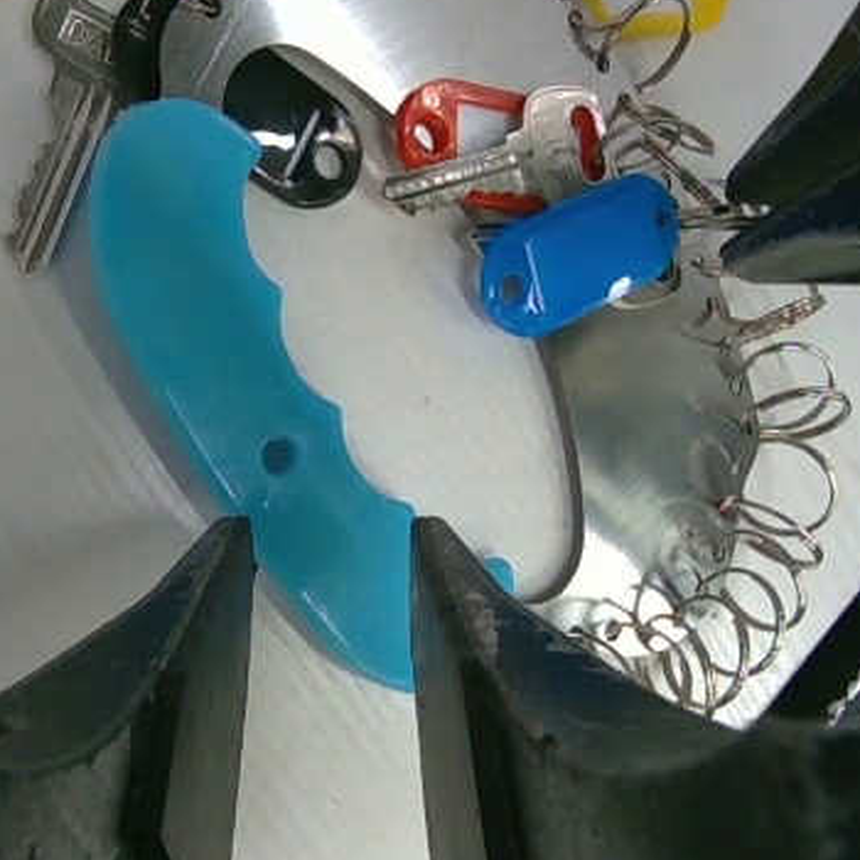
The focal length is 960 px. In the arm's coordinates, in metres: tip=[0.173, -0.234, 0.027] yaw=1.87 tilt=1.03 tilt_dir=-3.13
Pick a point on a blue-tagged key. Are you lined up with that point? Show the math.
Blue-tagged key: at (563, 261)
Where the gripper would land if lowered straight down: (302, 535)
Offset right in the picture ≈ 0.052 m
Offset up in the picture ≈ 0.050 m
Picture right, in the arm's axes = (cos(yaw), sin(yaw)) = (cos(1.87), sin(1.87)) = (-0.295, 0.956)
Picture up, in the arm's axes = (-sin(yaw), cos(yaw)) = (-0.956, -0.295)
Move = offset right · picture right + offset up · picture up = 0.052 · (-0.295, 0.956) + 0.050 · (-0.956, -0.295) = (-0.063, 0.035) m
Target = tip + move = (0.173, -0.234) + (-0.063, 0.035) = (0.110, -0.199) m
Length of the move = √((-0.063)² + 0.035²) = 0.072 m
Lined up (within 0.02 m)? 0.072 ≥ 0.02, so no
